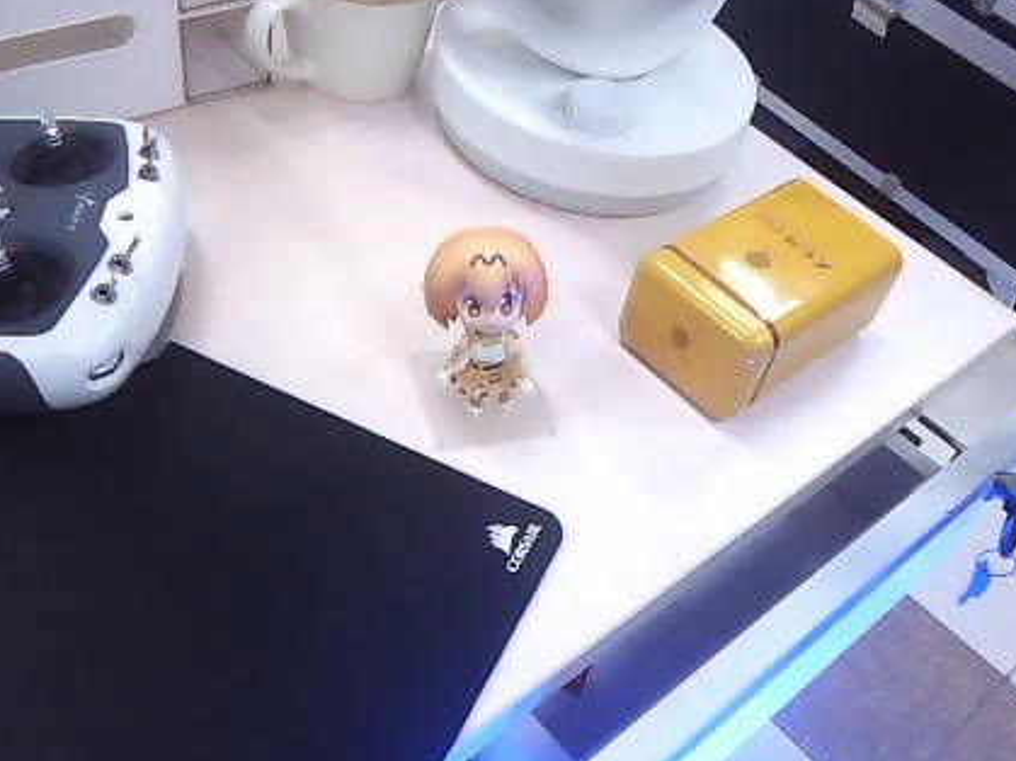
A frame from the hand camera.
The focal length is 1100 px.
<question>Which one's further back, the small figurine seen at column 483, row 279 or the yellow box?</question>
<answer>The yellow box.</answer>
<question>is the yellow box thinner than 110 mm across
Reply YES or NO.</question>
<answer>YES.</answer>
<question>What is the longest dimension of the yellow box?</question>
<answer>Approximately 144 mm.</answer>
